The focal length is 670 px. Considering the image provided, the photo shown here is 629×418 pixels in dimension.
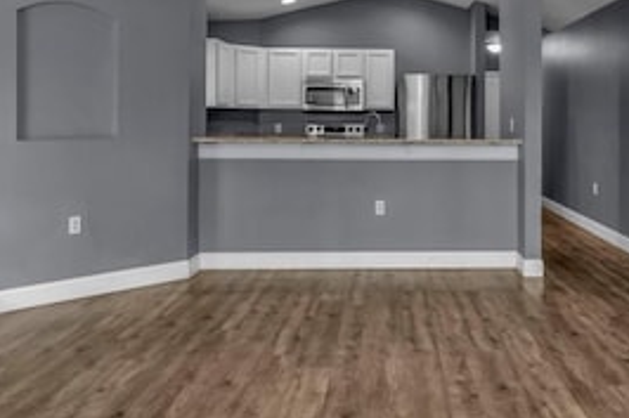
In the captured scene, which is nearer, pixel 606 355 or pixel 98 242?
pixel 606 355

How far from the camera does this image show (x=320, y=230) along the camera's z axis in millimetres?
5495

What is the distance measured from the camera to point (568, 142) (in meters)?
7.47

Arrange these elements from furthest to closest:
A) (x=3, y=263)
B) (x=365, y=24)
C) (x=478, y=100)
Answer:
(x=365, y=24) > (x=478, y=100) > (x=3, y=263)

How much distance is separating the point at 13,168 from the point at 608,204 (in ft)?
16.4

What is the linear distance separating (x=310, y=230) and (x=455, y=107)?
6.21 ft

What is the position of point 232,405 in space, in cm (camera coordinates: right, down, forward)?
(-31, 79, 304)

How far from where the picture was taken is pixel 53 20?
4721mm

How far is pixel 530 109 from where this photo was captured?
4.91 m

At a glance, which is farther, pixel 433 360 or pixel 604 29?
pixel 604 29

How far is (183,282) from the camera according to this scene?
17.0ft

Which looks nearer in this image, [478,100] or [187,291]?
[187,291]

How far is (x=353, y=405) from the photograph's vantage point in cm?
296

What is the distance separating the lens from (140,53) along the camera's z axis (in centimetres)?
488

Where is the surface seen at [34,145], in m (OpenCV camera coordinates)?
(-1.78, -0.46, 4.66)

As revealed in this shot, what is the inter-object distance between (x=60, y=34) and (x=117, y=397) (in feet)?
8.84

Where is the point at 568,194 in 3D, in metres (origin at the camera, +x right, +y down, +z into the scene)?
(3.02, -0.17, 7.61)

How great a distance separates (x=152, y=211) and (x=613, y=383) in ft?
10.9

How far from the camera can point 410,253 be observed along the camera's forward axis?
5437 millimetres

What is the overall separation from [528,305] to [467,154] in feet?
4.74

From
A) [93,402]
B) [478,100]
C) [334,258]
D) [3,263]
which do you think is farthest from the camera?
[478,100]

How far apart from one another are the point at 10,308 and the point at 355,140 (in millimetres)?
2576

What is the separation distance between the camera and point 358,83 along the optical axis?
8311mm
